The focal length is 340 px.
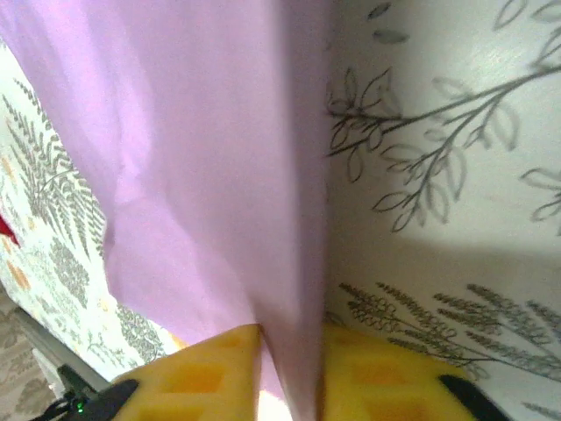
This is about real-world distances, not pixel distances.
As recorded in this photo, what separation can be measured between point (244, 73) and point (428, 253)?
5.4 centimetres

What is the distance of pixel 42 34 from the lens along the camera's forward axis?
12.7cm

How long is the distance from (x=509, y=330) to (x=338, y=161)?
1.76 inches

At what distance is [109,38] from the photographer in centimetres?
10.2

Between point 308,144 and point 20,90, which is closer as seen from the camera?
point 308,144

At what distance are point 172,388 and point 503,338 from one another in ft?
0.206

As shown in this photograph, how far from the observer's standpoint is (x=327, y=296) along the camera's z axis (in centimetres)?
8.8

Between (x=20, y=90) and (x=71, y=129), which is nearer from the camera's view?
(x=71, y=129)

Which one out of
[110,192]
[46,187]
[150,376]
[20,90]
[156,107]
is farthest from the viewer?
[46,187]

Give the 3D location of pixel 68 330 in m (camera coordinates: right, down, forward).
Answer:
(-0.203, 0.114, 0.321)

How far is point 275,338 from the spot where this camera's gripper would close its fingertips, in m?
0.008

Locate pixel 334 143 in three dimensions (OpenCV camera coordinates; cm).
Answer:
(1.0, -1.4, 7.0)

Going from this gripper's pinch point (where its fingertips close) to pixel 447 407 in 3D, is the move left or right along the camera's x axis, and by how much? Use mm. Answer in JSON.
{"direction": "right", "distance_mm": 25}

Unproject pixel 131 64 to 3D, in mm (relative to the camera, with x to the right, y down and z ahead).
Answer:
(-45, -43, 100)

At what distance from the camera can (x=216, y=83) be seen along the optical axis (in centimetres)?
8.1

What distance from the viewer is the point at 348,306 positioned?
85 mm

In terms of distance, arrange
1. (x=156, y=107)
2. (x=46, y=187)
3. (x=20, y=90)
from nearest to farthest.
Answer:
(x=156, y=107), (x=20, y=90), (x=46, y=187)

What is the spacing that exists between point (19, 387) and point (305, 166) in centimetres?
73.5

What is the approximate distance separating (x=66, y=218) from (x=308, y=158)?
0.181 m

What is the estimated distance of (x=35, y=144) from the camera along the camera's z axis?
0.182 metres

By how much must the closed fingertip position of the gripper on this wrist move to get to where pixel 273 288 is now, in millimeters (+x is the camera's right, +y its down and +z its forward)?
(-4, -14, 1)

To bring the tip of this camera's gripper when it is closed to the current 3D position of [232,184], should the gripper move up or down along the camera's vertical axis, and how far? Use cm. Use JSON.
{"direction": "up", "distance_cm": 4.2}

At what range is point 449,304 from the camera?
6.7cm

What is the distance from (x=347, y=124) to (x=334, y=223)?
0.073 feet

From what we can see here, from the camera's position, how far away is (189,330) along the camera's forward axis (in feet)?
0.462

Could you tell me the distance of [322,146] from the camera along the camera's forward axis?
2.87 inches

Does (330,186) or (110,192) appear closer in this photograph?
(330,186)
